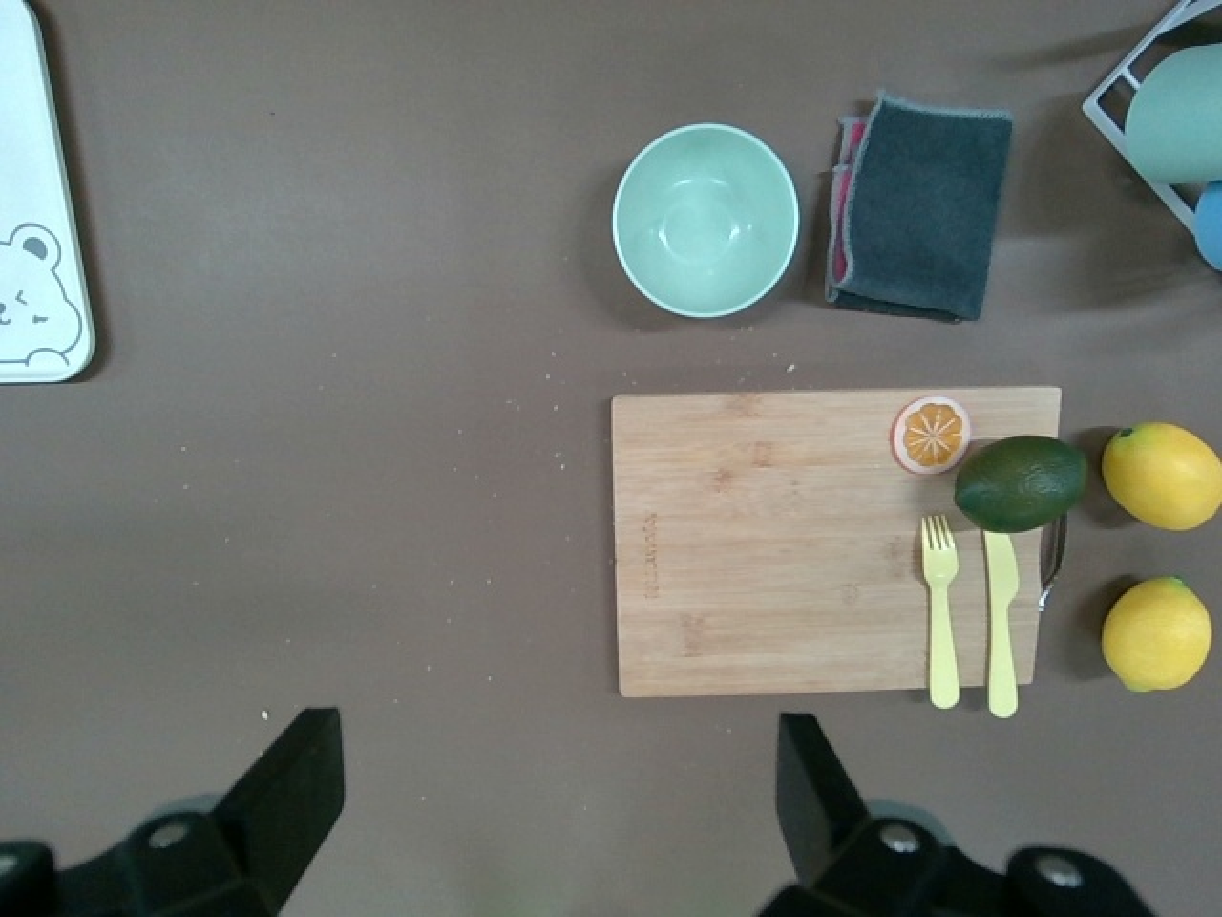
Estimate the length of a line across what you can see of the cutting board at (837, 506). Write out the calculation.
Actual size ≈ 23.5 cm
Edge pixels: (835, 392), (842, 690)
Size in pixels = √((842 − 835)² + (690 − 392)²) = 298 px
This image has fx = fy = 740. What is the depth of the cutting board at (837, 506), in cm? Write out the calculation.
Distance from the camera = focal length × actual size / size in pixels = 740 × 23.5 / 298 = 58.4 cm
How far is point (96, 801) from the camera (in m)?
0.615
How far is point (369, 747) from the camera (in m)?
0.607
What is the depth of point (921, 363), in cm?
54.4
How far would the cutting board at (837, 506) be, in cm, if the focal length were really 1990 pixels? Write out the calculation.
Distance from the camera = focal length × actual size / size in pixels = 1990 × 23.5 / 298 = 156.9 cm
